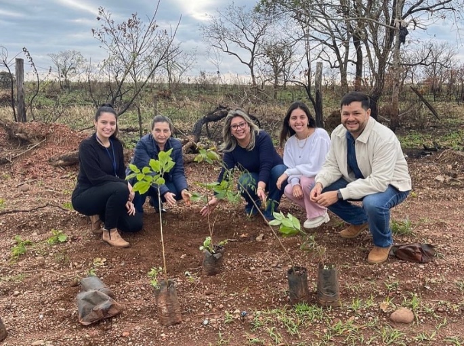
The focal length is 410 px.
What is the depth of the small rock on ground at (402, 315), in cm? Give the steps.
Opposite edges: (390, 315), (414, 317)
Real size ≈ 12.8 cm
Size in pixels = sqrt((414 - 390)^2 + (317 - 315)^2) = 24 px
Distance = focal length * real size / size in pixels = 410 * 12.8 / 24 = 218.7 cm
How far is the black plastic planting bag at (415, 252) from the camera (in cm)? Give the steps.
Opposite edges: (390, 251), (435, 254)
Real size ≈ 31.3 cm
Size in pixels = sqrt((435 - 390)^2 + (254 - 251)^2) = 45 px
Distance = focal length * real size / size in pixels = 410 * 31.3 / 45 = 285.2 cm
